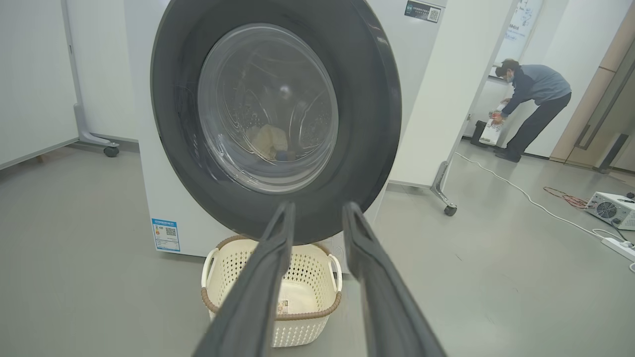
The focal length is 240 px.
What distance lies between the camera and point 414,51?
17.69 inches

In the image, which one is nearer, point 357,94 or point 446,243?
point 357,94

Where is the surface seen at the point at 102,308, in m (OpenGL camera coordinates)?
(-0.472, -0.297, -0.507)

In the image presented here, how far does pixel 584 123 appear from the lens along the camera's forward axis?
3010 millimetres

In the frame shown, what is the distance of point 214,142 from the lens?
1.714 ft

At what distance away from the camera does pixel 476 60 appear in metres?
1.08

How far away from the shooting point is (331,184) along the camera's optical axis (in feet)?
1.32

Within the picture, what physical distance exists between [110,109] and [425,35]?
4.453 feet

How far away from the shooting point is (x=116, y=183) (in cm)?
94.7

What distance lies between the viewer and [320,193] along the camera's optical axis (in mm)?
422

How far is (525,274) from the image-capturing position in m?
0.88

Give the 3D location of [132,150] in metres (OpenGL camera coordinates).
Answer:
(-0.955, 0.116, -1.221)

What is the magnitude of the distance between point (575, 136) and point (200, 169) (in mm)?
4572

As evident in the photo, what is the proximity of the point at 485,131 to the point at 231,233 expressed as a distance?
343.7 centimetres

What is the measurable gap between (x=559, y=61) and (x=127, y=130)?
4032mm

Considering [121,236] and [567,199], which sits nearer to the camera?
[121,236]

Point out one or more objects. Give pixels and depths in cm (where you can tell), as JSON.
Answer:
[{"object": "white box", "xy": [613, 208]}, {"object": "pale yellow garment", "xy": [270, 141], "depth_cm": 54.8}, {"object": "person", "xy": [543, 84]}]

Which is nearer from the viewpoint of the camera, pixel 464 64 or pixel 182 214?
pixel 182 214
